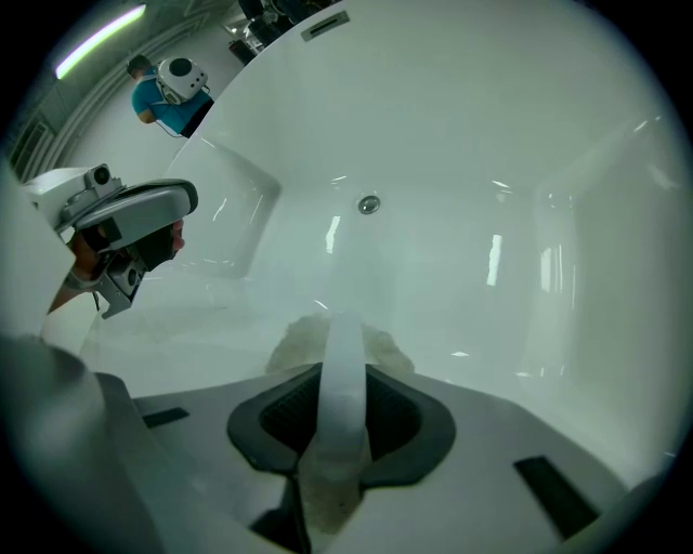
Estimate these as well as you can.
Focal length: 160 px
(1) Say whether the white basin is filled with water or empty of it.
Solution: It looks empty, with no standing water in it.
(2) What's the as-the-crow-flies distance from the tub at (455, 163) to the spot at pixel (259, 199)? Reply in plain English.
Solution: Straight-line distance, the tub at (455, 163) to the spot at pixel (259, 199): 74cm.
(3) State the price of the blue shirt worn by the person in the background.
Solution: Can't tell from the photo
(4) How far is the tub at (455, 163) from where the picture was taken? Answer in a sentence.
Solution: Relative to the camera, the tub at (455, 163) sits at a depth of 31cm.
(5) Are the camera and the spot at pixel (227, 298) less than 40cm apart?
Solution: No.
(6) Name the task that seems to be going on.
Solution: Wiping a bathtub
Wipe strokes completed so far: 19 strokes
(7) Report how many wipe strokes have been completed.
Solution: 19 strokes have been completed so far.
